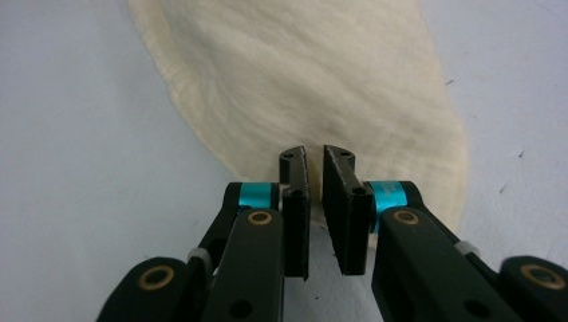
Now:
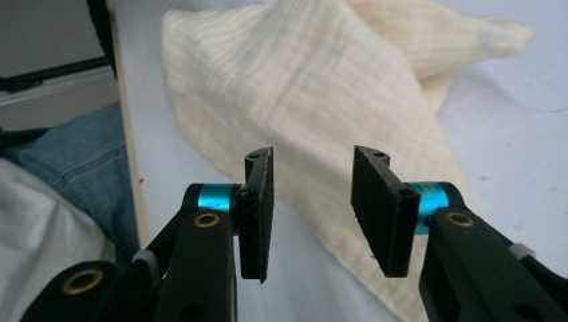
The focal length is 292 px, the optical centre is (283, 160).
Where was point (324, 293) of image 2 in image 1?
[143, 218]
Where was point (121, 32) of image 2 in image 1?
out of view
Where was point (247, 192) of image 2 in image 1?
on the gripper
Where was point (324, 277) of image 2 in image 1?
[145, 199]
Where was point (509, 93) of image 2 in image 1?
out of view
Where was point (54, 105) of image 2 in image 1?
out of view
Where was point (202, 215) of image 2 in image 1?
on the gripper
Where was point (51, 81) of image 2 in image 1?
out of view
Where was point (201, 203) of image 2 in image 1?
on the gripper
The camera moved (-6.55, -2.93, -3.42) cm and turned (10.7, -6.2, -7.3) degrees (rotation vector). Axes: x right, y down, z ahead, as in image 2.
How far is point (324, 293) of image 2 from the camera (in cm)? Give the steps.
Same point in image 1: (143, 218)
Lens distortion: small
Corrected for the turn = (143, 218) rotated by (-10.7, 6.2, 7.3) degrees = (165, 256)
Disparity in x = 165 - 324 = -159 px
Pixels from centre = 165 - 283 = -118 px
Depth = (focal length × move right - pixels from centre × move ahead) / disparity = (292 × (-6.55) - (-118) × (-3.42)) / (-159) = (-1912.6 - 403.56) / (-159) = -2316.16 / (-159) = 14.6 cm
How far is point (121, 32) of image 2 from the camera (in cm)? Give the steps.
Same point in image 1: out of view, so can't triangulate
Estimated depth ≈ 29.1 cm
